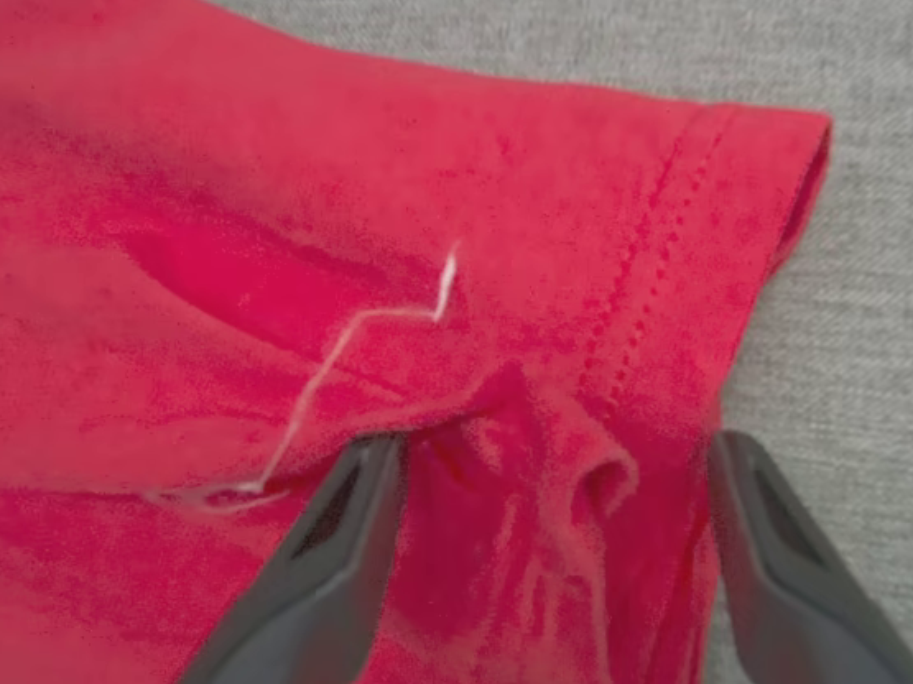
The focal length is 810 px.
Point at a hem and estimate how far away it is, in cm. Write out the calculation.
Position in the image: (698, 214)
Edges: (631, 418), (776, 109)
Span in pixels = √((776 − 631)² + (418 − 109)²) = 341 px
Physical span ≈ 4.5 cm
Distance = focal length × physical span / span in pixels = 810 × 4.5 / 341 = 10.7 cm
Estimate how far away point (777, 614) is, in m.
0.079
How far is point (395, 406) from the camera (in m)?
0.115
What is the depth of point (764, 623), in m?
0.081
